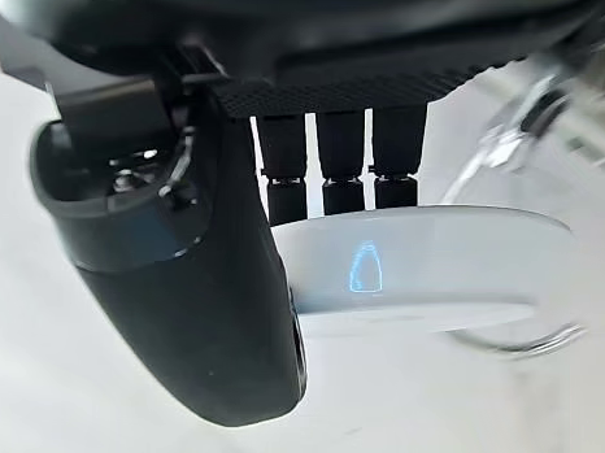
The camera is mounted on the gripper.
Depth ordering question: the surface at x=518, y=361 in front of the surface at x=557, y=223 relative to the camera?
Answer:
no
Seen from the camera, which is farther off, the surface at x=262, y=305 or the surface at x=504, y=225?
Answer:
the surface at x=504, y=225
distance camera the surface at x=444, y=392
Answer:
555 millimetres
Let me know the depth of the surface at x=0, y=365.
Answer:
541 millimetres
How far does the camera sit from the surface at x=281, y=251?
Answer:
127 millimetres
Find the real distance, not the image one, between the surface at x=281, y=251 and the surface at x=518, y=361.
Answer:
562 millimetres
